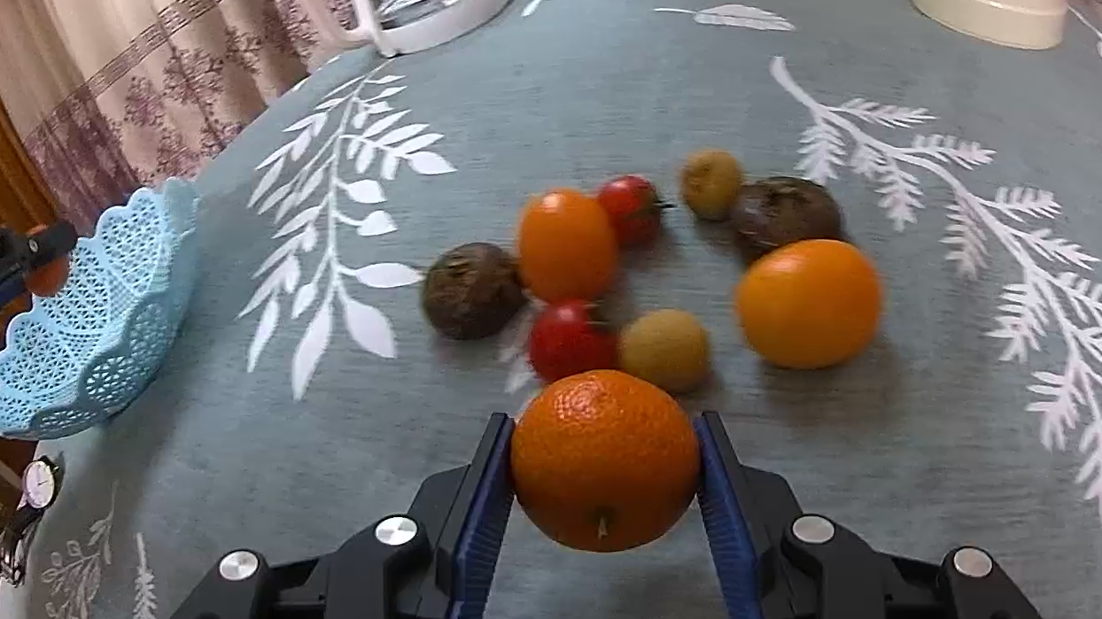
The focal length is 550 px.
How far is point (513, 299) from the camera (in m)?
0.197
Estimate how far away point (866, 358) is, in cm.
15.4
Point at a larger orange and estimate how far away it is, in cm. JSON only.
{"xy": [601, 448], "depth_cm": 9.6}
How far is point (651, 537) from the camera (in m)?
0.100
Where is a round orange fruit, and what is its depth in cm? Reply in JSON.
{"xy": [809, 300], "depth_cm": 14.3}
